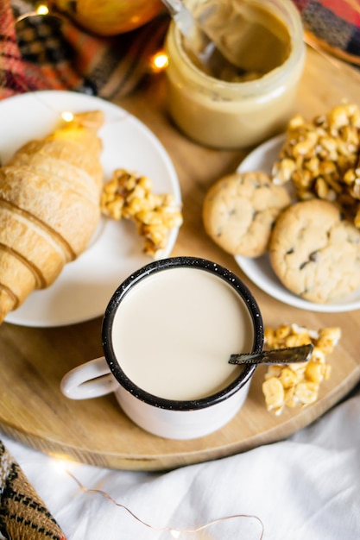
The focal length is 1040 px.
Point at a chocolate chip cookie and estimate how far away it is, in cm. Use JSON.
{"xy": [243, 212], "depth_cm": 63.2}
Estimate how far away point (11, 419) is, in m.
0.61
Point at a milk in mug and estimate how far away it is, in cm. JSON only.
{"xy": [180, 333], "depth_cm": 55.4}
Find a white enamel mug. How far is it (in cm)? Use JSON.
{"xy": [181, 378], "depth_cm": 54.5}
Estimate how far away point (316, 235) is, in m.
0.62
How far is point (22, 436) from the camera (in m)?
0.61
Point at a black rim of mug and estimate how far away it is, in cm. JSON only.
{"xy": [166, 266], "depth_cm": 55.9}
